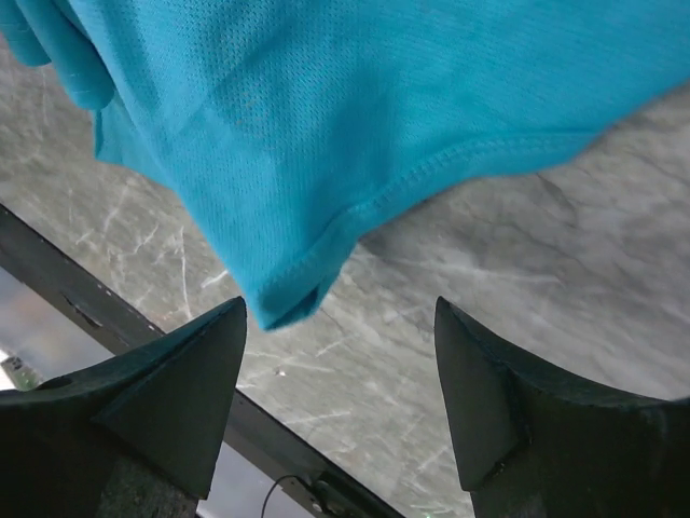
Operator: The cloth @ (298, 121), left or right of the fingertips, and how much? Roughly is fine.
Robot: About 12mm left.
Operator: How far must I push the gripper forward so the fingertips line up with the cloth? Roughly is fine.
Robot: 33mm forward.
